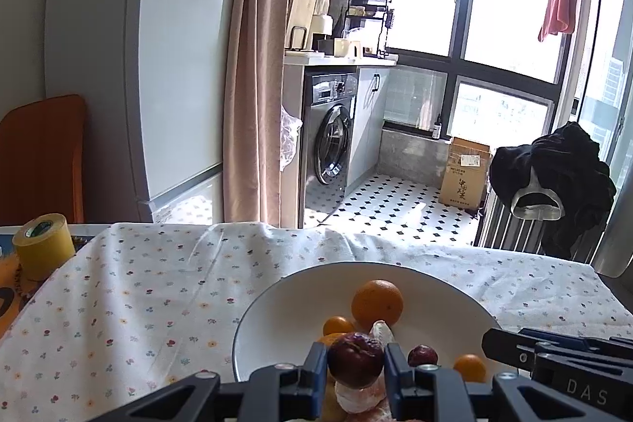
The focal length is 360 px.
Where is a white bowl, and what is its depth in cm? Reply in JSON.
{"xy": [282, 324], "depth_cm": 27.9}
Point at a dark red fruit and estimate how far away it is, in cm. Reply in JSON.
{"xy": [354, 354], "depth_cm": 13.3}
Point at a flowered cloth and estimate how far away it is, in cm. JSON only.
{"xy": [146, 309], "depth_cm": 29.9}
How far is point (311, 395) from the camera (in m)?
0.099
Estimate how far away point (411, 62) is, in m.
2.394
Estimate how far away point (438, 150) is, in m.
2.603
